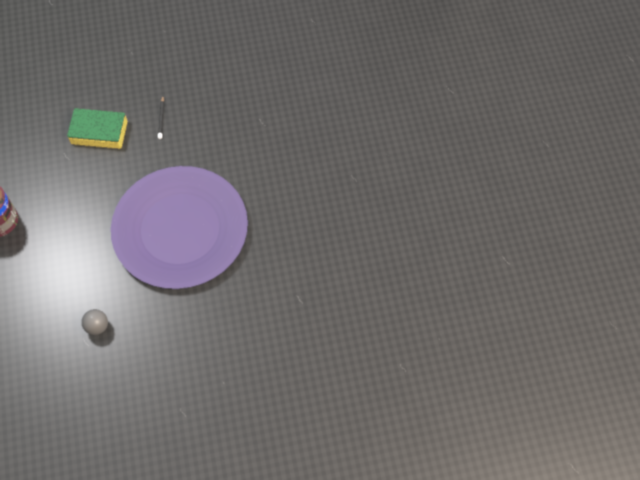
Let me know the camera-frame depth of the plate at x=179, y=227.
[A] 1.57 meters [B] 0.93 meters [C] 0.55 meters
[A] 1.57 meters
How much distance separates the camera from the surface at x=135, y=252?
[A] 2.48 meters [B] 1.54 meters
[B] 1.54 meters
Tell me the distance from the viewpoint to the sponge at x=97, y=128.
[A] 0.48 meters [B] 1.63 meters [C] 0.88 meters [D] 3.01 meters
[B] 1.63 meters
